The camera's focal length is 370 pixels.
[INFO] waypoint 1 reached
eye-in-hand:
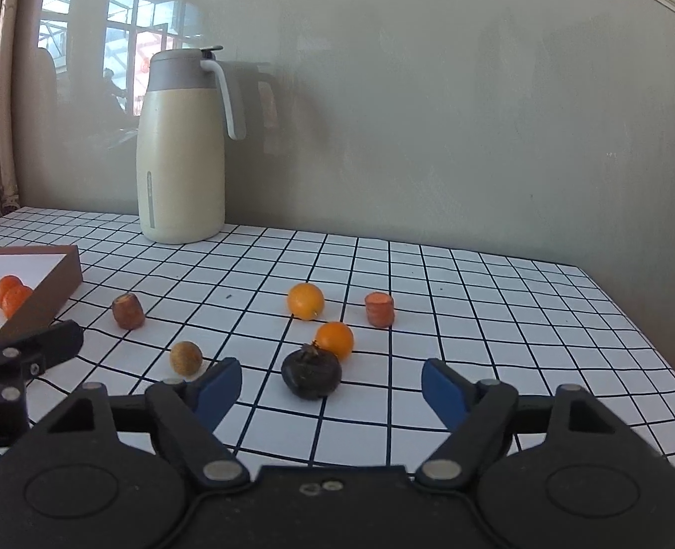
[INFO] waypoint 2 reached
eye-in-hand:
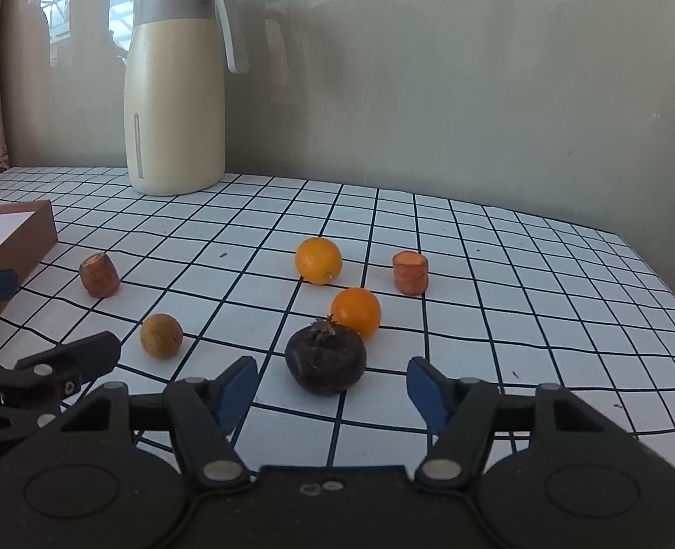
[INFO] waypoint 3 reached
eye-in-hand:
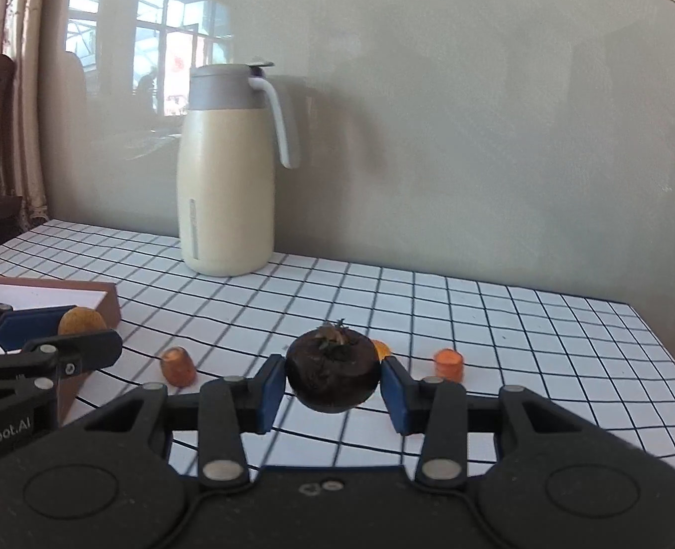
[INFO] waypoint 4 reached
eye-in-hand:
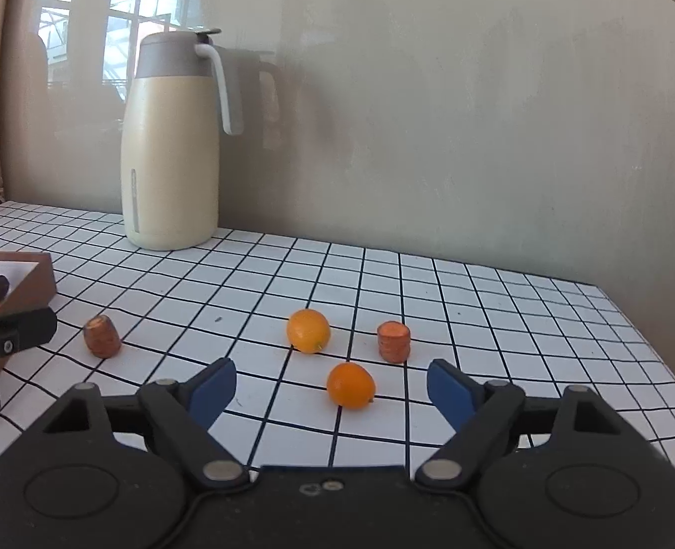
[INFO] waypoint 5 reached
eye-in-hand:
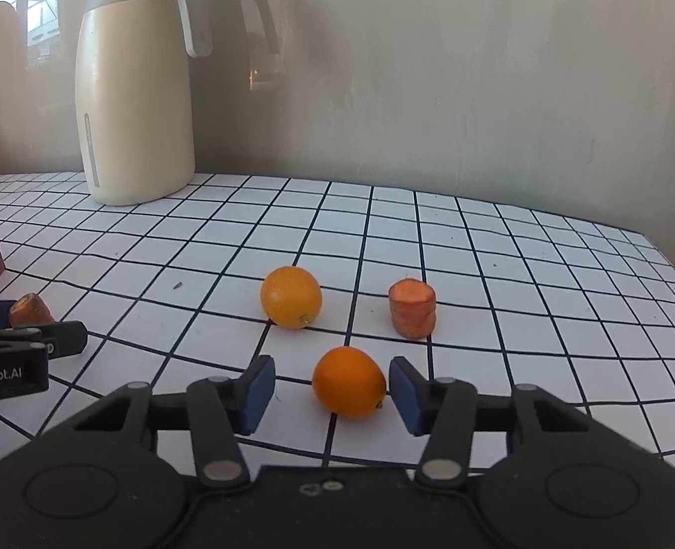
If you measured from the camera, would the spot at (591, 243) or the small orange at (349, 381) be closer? The small orange at (349, 381).
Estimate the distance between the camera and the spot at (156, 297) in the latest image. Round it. I'd estimate 23 centimeters.
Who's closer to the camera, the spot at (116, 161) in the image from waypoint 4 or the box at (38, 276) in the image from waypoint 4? The box at (38, 276) in the image from waypoint 4, it seems.
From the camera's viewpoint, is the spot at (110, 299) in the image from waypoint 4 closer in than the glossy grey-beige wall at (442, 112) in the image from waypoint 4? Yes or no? yes
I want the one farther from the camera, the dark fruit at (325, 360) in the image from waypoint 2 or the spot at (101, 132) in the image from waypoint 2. The spot at (101, 132) in the image from waypoint 2.
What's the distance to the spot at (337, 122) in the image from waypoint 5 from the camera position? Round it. Depth: 40 centimeters.
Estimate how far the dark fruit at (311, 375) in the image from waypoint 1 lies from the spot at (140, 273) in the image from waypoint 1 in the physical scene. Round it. ~28 centimeters
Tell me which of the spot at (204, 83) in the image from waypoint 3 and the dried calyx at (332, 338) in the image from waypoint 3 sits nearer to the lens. The dried calyx at (332, 338) in the image from waypoint 3 is the nearer one.
